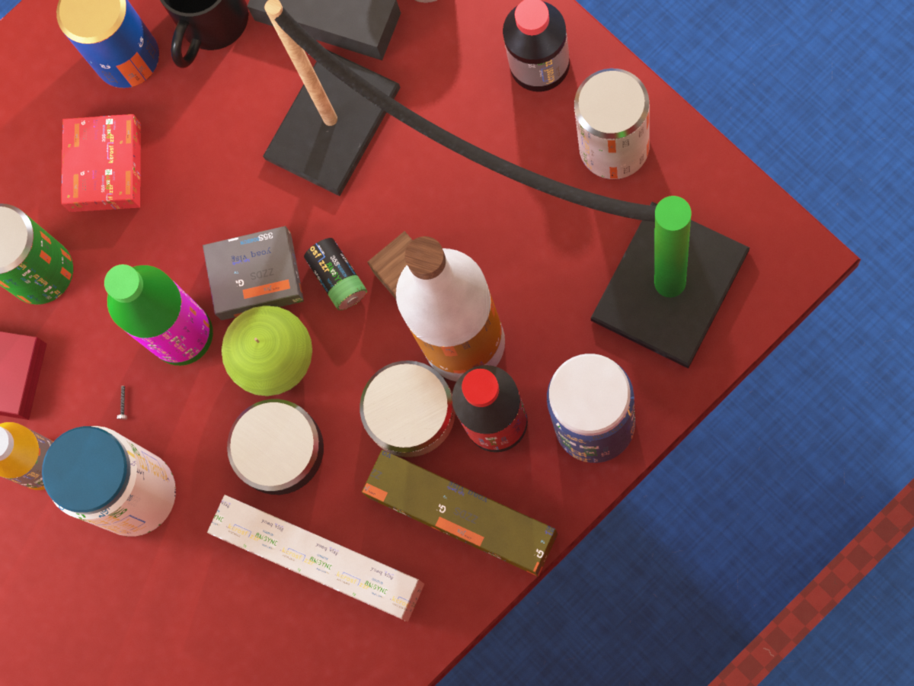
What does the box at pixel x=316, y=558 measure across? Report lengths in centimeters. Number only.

4

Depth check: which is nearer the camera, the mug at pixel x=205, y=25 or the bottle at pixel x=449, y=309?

bottle

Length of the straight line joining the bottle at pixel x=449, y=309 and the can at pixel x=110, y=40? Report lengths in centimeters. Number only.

45

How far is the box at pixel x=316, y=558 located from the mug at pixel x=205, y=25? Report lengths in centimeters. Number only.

52

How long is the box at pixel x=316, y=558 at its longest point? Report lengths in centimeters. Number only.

20

